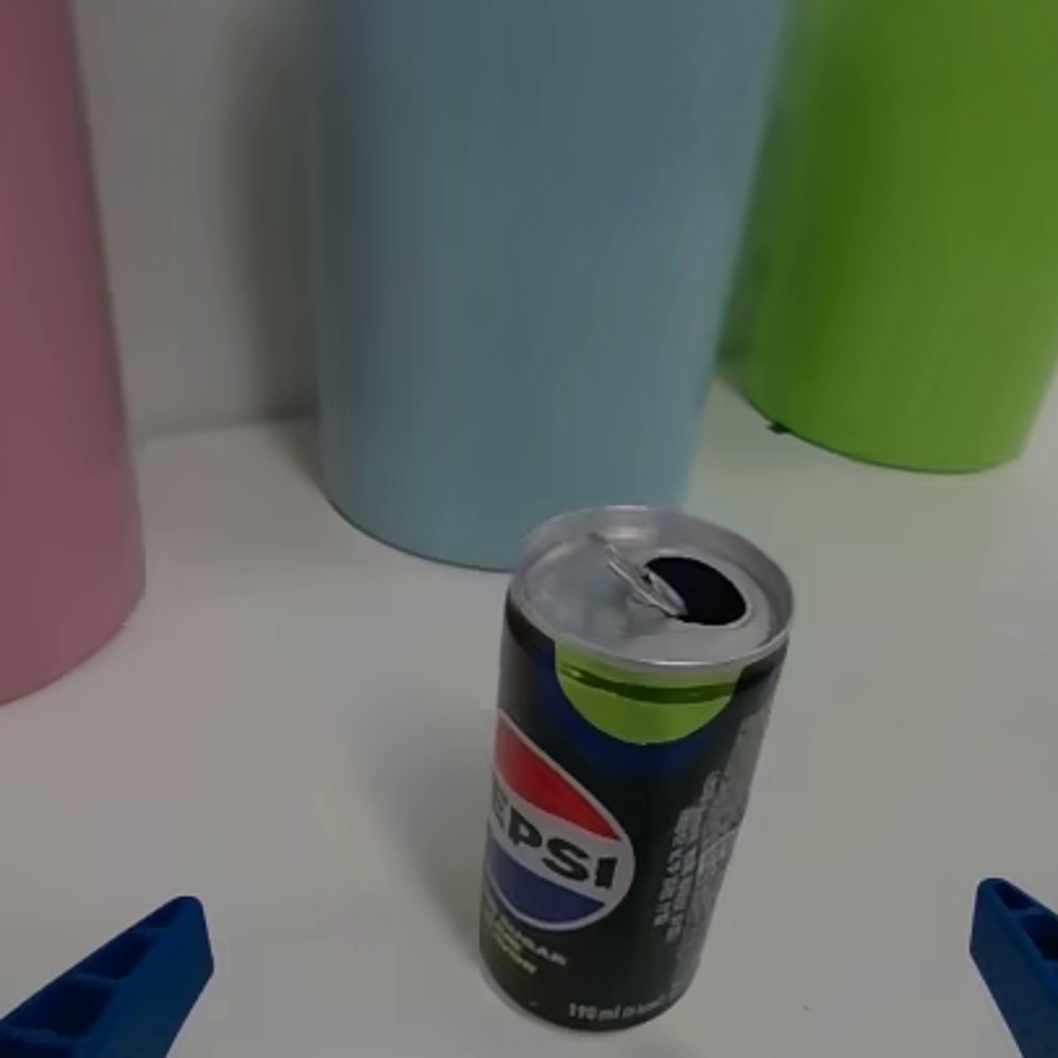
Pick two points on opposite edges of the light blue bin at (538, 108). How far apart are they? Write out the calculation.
Physical span ≈ 13.9 cm
Edges: (315, 149), (740, 227)
Span in the image = √((740 − 315)² + (227 − 149)²) = 432 px
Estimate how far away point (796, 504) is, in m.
0.44
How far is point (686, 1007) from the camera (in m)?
0.23
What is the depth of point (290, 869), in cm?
25.2
